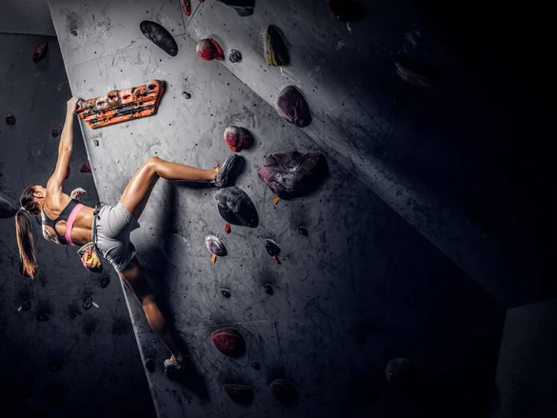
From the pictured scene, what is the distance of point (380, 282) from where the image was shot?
2541 mm

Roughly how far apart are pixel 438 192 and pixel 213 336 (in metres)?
1.79

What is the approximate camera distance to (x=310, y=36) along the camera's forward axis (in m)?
2.13

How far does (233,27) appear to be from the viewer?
242 centimetres

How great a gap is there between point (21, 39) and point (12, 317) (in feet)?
8.10

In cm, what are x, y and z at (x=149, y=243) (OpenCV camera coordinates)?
(-91, 24, 301)

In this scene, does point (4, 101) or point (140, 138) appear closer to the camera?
point (140, 138)

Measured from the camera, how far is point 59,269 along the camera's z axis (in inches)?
151

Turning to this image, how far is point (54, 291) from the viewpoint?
3.88 metres

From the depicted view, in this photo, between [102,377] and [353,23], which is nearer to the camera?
[353,23]

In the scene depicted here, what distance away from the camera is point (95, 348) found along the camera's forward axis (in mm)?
4068

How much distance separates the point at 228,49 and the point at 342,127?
0.86 m

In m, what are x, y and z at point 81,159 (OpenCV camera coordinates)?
(-1.74, -0.44, 3.75)

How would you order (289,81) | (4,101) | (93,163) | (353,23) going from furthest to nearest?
1. (4,101)
2. (93,163)
3. (289,81)
4. (353,23)

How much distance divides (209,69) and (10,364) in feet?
11.2

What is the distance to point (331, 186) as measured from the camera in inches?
99.7

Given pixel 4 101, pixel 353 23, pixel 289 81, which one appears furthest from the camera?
pixel 4 101

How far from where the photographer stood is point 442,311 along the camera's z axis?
244 centimetres

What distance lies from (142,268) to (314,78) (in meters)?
1.78

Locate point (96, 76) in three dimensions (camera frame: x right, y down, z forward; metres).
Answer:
(-1.21, -0.88, 2.82)

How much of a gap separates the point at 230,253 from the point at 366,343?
3.40ft

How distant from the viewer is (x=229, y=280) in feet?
9.51

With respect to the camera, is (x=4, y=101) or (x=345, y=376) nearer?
(x=345, y=376)
